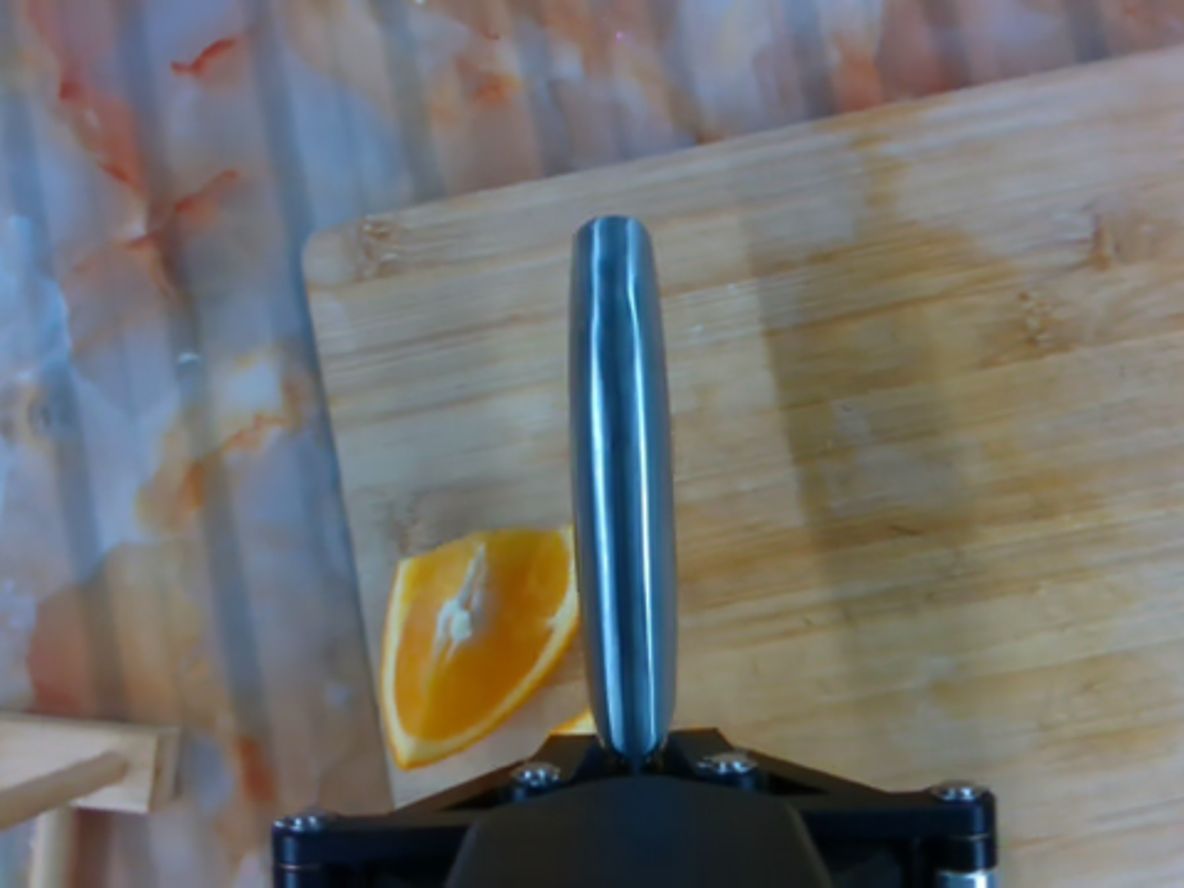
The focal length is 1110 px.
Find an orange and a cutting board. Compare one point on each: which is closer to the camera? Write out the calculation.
Orange: at (482, 608), depth ≈ 27.4 cm
Cutting board: at (1054, 482), depth ≈ 30.3 cm
Depths: 27.4 < 30.3
Closer: orange
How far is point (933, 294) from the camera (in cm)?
30.9
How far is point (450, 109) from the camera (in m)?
0.336
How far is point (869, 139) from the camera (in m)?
0.315
